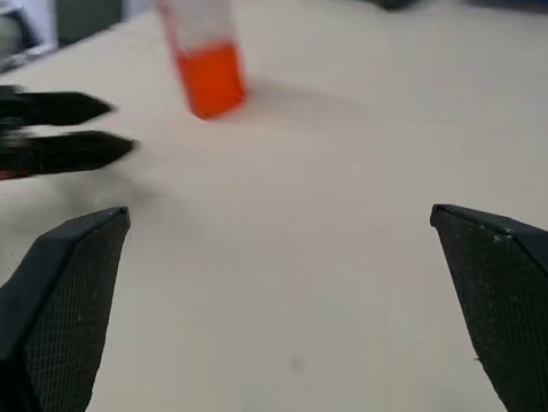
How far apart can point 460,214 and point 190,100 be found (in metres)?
0.35

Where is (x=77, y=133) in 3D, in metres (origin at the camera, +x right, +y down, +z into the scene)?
(-0.148, -0.054, 0.327)

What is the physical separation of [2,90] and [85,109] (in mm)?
64

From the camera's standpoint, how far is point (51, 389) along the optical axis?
0.06m

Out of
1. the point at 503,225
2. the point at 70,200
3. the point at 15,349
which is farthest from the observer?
the point at 70,200

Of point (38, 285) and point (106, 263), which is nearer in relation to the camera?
point (38, 285)

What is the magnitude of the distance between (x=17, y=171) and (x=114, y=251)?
0.26m

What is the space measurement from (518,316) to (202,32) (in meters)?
0.35

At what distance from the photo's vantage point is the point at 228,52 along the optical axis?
15.74 inches

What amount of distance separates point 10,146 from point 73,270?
0.27 meters

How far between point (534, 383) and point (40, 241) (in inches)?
3.18

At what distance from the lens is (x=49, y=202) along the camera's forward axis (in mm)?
329

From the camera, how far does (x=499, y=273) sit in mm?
81

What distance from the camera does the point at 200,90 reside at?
39.9 centimetres

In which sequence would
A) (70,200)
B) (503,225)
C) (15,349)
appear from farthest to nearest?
(70,200)
(503,225)
(15,349)

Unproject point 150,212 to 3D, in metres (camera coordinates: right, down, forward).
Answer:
(-0.085, 0.005, 0.306)

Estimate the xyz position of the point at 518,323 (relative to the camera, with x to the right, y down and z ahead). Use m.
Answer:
(0.039, 0.018, 0.076)

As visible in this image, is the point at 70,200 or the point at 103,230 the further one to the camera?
the point at 70,200

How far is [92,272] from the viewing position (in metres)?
0.08

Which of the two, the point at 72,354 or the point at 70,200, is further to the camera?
the point at 70,200

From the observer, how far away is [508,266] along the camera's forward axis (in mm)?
78

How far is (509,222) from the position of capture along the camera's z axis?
0.09m

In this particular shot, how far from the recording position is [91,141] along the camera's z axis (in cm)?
32.7
